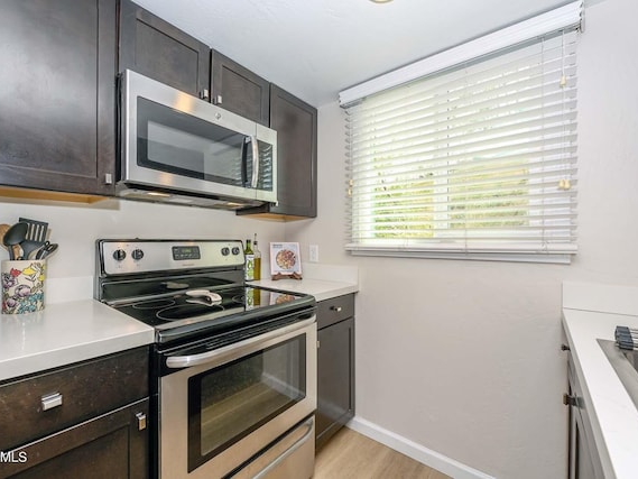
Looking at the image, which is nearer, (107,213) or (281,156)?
(107,213)

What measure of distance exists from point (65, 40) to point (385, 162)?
156 cm

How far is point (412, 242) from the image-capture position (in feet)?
5.90

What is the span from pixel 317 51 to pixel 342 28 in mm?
196

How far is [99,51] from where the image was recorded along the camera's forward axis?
1110 mm

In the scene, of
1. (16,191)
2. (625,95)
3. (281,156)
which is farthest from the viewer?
(281,156)

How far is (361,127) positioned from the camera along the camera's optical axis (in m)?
1.99

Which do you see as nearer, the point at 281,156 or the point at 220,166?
the point at 220,166

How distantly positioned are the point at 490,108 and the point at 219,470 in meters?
1.95

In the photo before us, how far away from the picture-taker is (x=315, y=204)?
2.19 metres

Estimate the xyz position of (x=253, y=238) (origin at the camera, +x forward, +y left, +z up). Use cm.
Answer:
(214, 46, 1)

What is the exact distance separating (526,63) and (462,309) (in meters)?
1.20

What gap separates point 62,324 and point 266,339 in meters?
0.69

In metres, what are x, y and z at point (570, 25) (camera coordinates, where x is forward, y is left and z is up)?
(1.31, -1.02, 0.87)

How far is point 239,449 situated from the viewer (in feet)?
3.85

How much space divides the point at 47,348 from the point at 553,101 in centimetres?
204

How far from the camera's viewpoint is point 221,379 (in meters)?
1.14

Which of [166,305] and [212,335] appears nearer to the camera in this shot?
[212,335]

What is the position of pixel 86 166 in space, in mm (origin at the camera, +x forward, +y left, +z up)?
(1087, 850, 266)

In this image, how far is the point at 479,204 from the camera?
157cm

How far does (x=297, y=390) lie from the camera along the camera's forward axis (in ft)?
4.84

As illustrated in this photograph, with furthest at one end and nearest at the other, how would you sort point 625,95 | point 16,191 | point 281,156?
point 281,156 > point 625,95 > point 16,191

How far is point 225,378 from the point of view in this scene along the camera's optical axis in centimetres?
115
